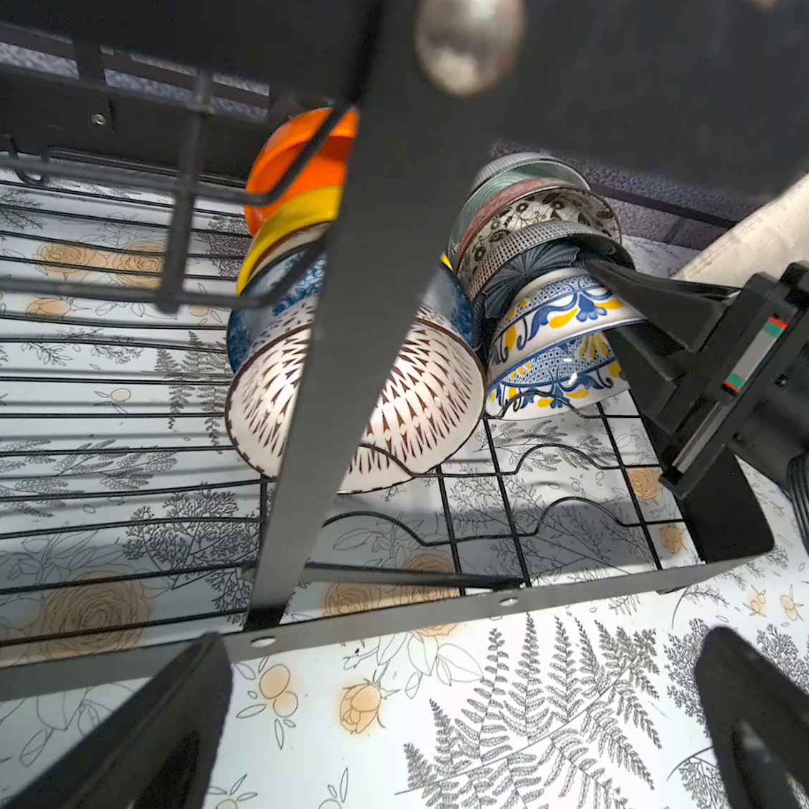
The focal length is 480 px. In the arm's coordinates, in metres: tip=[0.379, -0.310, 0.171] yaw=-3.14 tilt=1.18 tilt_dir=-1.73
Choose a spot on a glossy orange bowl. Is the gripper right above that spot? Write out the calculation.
Glossy orange bowl: pixel (269, 171)
Where the gripper would land: (334, 727)
Offset right in the picture ≈ -0.081 m
Offset up in the picture ≈ 0.207 m
Picture right, in the arm's axes = (cos(yaw), sin(yaw)) = (cos(-3.14), sin(-3.14)) = (-1.000, -0.002)
Picture up, in the arm's axes = (-sin(yaw), cos(yaw)) = (0.002, -1.000)
Move = offset right × picture right + offset up × picture up = -0.081 × (-1.000, -0.002) + 0.207 × (0.002, -1.000) = (0.081, -0.207) m
Goal = tip + move = (0.379, -0.310) + (0.081, -0.207) = (0.460, -0.517) m
Length of the move = √(0.081² + (-0.207)²) = 0.222 m
Lined up (within 0.02 m)? 0.222 ≥ 0.02, so no
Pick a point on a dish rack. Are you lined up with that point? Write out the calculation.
Dish rack: pixel (17, 141)
Where the gripper would land: (334, 727)
Offset right in the picture ≈ -0.218 m
Offset up in the picture ≈ 0.240 m
Picture right, in the arm's axes = (cos(yaw), sin(yaw)) = (cos(-3.14), sin(-3.14)) = (-1.000, -0.002)
Picture up, in the arm's axes = (-sin(yaw), cos(yaw)) = (0.002, -1.000)
Move = offset right × picture right + offset up × picture up = -0.218 × (-1.000, -0.002) + 0.240 × (0.002, -1.000) = (0.218, -0.240) m
Goal = tip + move = (0.379, -0.310) + (0.218, -0.240) = (0.597, -0.550) m
Length of the move = √(0.218² + (-0.240)²) = 0.324 m
Lined up (within 0.02 m)? 0.324 ≥ 0.02, so no
